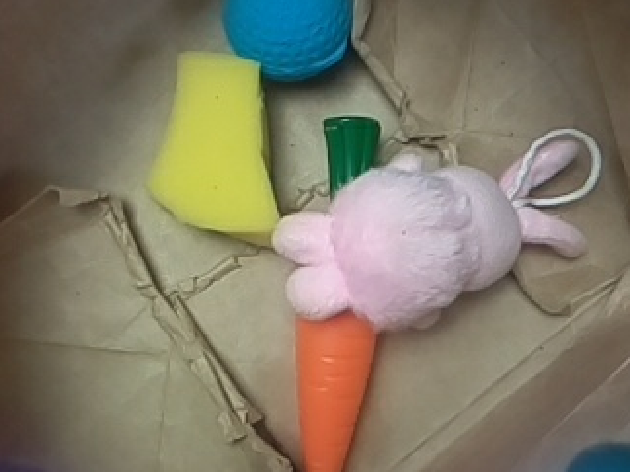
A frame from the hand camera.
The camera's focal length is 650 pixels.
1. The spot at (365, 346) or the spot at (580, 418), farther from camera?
The spot at (365, 346)
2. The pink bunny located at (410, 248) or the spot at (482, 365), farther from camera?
The spot at (482, 365)
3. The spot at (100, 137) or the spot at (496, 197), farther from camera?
The spot at (100, 137)
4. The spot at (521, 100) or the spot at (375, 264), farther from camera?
The spot at (521, 100)
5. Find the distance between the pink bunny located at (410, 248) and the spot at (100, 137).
Around 11.7 cm
